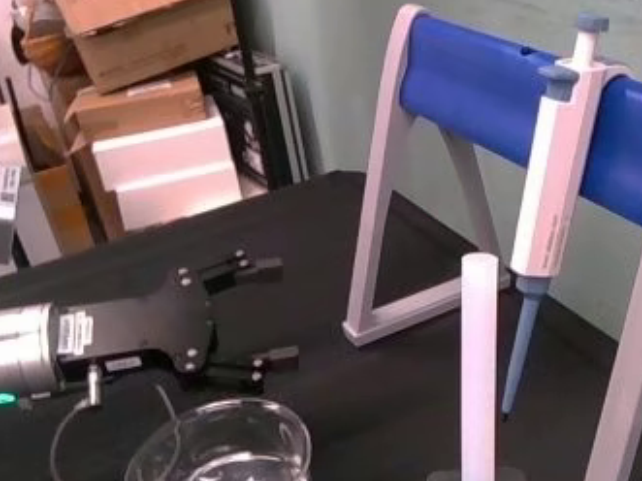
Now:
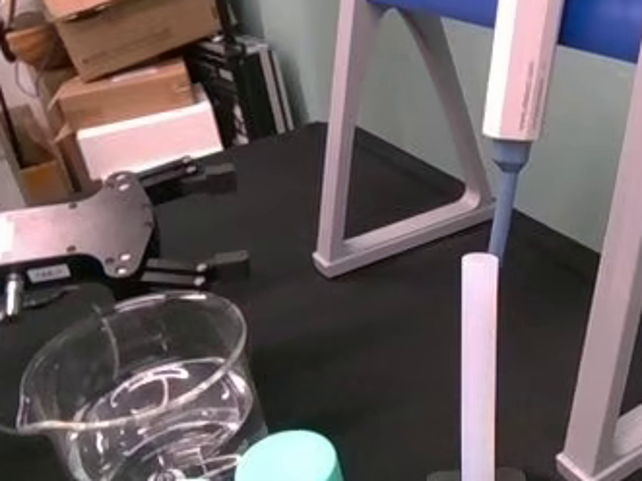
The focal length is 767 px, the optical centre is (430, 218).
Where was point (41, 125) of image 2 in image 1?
[52, 127]
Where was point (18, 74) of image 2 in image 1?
[30, 77]
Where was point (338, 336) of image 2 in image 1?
[368, 407]
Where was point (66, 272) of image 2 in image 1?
[138, 362]
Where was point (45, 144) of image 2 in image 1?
[56, 148]
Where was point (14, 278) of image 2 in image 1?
[94, 369]
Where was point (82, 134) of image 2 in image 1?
[97, 147]
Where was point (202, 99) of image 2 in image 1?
[214, 114]
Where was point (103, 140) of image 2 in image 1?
[118, 153]
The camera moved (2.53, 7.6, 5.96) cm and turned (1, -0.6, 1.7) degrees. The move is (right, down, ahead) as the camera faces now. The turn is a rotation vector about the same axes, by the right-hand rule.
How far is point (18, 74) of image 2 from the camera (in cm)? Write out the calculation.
In image 1: (30, 77)
Lens distortion: small
With the camera's turn undone = (30, 77) rotated by (-1, 0.6, -1.7) degrees = (38, 103)
Shift in y = 103 - 74 = 29 px
Pixels from centre = 103 - 218 = -115 px
Depth = (focal length × move down - pixels from centre × move ahead) / shift = (767 × 7.6 - (-115) × 5.96) / 29 = (5829.2 - (-685.4)) / 29 = 6514.6 / 29 = 224.6 cm
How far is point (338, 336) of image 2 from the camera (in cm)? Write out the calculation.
In image 1: (368, 407)
Lens distortion: small
With the camera's turn undone = (368, 407) rotated by (-1, 0.6, -1.7) degrees = (382, 423)
Shift in y = 423 - 336 = 87 px
Pixels from centre = 423 - 218 = 205 px
Depth = (focal length × move down - pixels from centre × move ahead) / shift = (767 × 7.6 - 205 × 5.96) / 87 = (5829.2 - 1221.8) / 87 = 4607.4 / 87 = 53.0 cm
